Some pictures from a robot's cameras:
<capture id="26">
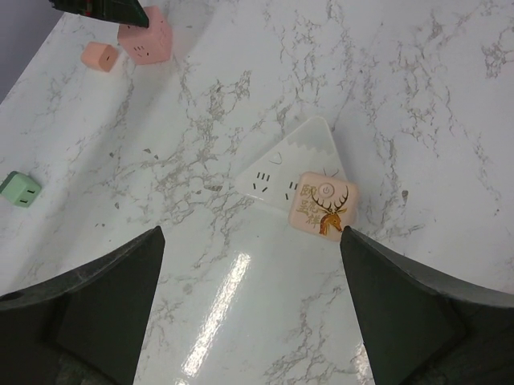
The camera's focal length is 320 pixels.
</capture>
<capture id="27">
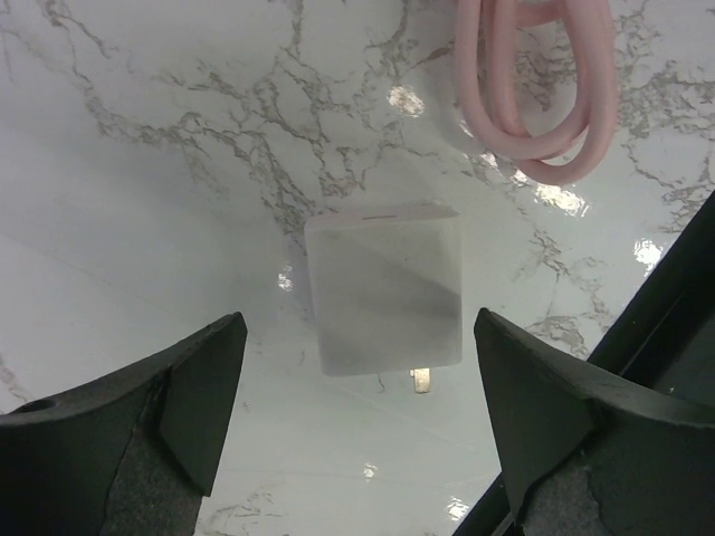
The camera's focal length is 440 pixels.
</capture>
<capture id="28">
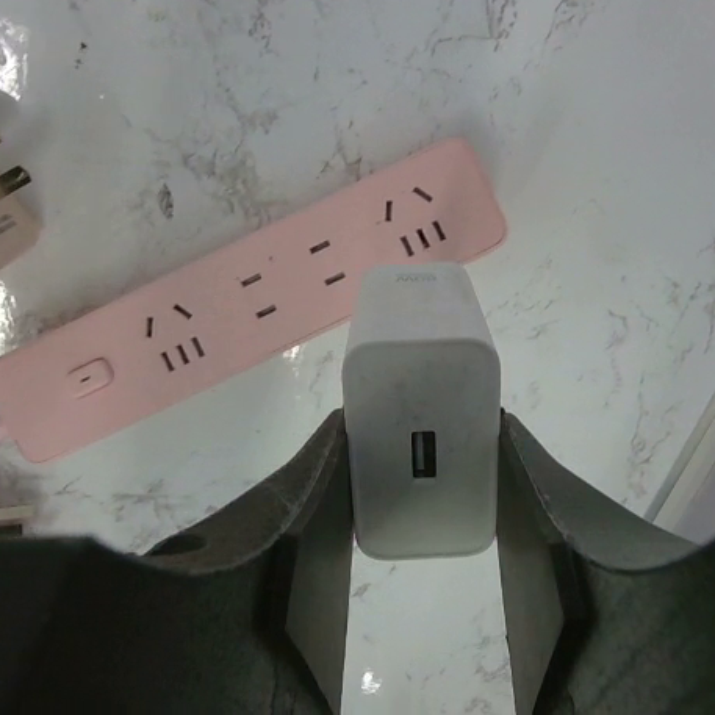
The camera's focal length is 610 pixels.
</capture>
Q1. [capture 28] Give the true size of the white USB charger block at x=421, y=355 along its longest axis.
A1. 0.071 m

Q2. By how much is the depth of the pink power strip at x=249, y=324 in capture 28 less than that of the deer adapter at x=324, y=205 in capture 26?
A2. 0.057 m

